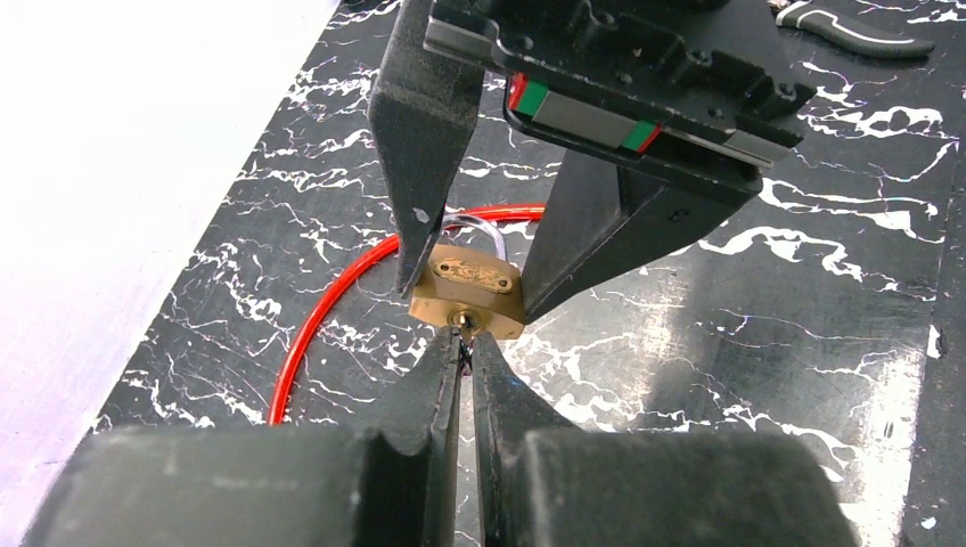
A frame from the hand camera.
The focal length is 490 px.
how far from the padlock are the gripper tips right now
1.3cm
